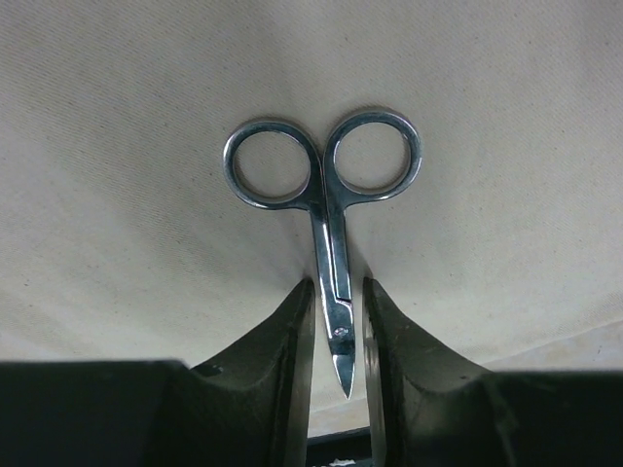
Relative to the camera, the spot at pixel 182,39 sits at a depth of ninety-three millimetres.
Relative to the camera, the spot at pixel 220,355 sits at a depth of eighty-five millimetres.
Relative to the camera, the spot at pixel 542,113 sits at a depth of one hundred five millimetres.
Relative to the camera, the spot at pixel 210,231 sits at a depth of one hundred thirty millimetres.
